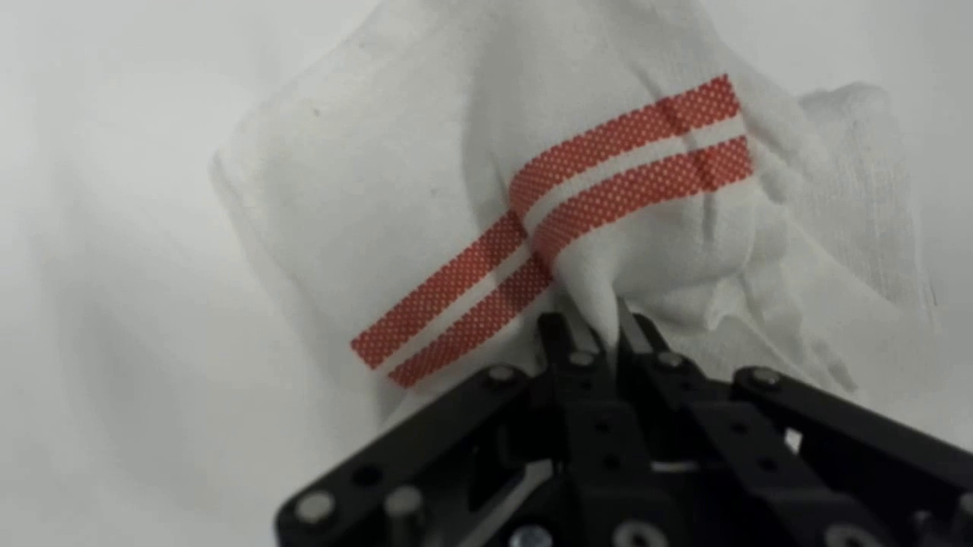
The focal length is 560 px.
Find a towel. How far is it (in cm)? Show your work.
Position in the image: (532, 153)
Opposite edges: (220, 193), (908, 207)
Apparent size = √((908 − 220)² + (207 − 193)²) = 688 px
Real size ≈ 21.7 cm
Depth = focal length × real size / apparent size = 560 × 21.7 / 688 = 17.7 cm
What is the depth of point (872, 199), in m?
0.176
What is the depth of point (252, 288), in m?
0.181
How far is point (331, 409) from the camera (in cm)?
18.8
